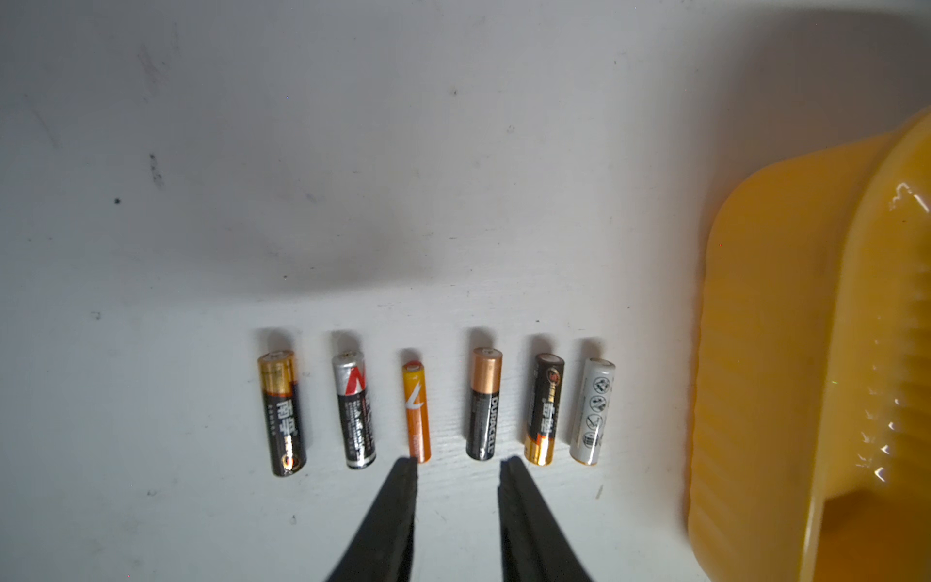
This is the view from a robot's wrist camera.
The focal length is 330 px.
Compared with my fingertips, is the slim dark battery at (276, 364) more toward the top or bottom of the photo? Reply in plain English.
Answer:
The slim dark battery at (276, 364) is closer to the top edge than the fingertips.
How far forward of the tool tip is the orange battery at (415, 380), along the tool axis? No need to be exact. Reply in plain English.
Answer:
Roughly 2 inches ahead of the tips.
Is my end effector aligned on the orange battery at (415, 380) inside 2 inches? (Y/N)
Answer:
Y
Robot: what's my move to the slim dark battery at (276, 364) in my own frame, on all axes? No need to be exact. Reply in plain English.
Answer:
3 inches to the left, 0 inches up and 2 inches forward.
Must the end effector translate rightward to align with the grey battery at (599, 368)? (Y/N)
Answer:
Y
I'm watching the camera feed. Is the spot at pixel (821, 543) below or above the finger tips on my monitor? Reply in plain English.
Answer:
In the 2D image, the spot at pixel (821, 543) is below the finger tips.
